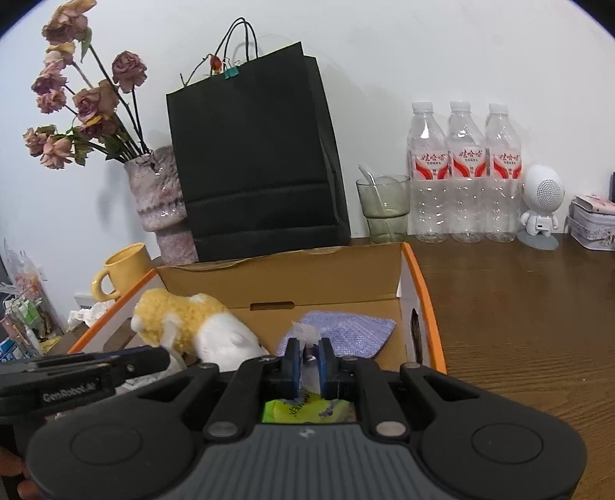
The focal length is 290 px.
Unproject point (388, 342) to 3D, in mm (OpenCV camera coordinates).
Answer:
(77, 62, 262)

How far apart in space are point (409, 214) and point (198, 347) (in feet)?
1.158

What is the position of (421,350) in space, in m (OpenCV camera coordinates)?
(0.084, 0.054, 0.195)

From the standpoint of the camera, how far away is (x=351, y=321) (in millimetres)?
259

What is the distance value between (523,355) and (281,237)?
0.354 metres

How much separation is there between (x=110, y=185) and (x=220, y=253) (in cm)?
47.4

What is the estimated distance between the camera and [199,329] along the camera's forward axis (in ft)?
0.820

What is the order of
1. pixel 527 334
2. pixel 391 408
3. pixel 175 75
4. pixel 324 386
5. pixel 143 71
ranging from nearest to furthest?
1. pixel 391 408
2. pixel 324 386
3. pixel 527 334
4. pixel 143 71
5. pixel 175 75

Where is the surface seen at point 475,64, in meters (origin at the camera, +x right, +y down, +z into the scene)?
(0.266, -0.339, 0.300)

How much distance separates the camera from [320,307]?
33.6 centimetres

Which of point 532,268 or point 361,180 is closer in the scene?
point 532,268

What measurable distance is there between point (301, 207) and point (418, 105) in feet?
0.776

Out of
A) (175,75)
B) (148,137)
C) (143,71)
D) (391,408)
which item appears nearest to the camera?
(391,408)

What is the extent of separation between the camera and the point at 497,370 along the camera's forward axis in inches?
7.89

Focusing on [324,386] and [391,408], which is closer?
[391,408]

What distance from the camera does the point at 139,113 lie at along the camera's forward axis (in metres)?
0.485

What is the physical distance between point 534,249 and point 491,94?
261 mm

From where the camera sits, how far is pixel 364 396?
2.85 inches

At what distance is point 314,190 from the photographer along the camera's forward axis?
1.234 ft

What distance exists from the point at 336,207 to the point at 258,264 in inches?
5.54

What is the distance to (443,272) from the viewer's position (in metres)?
0.355

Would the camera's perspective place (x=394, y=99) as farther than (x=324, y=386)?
Yes

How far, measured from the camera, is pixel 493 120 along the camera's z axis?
0.322 m
